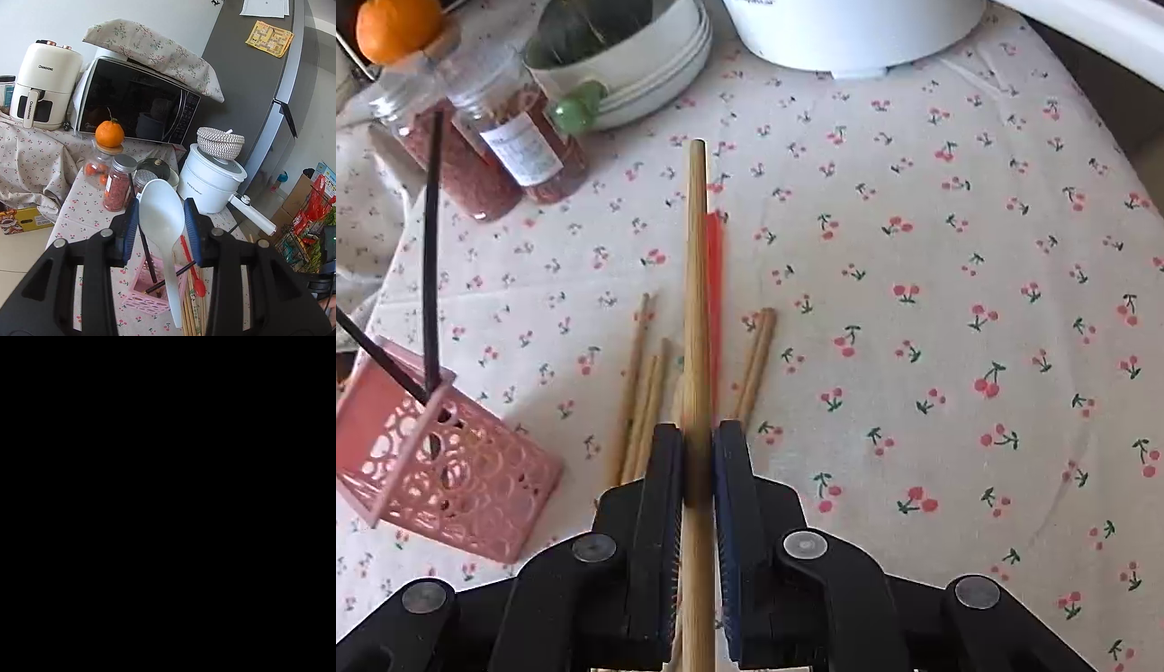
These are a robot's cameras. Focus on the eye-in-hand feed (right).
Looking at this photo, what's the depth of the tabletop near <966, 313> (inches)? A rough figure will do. 10 in
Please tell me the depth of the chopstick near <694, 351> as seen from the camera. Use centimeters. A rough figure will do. 14 cm
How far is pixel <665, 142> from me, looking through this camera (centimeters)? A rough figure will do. 40 cm
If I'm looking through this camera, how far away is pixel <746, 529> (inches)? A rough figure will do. 3 in
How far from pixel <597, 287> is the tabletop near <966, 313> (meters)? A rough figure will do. 0.22 m
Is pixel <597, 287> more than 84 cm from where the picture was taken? No
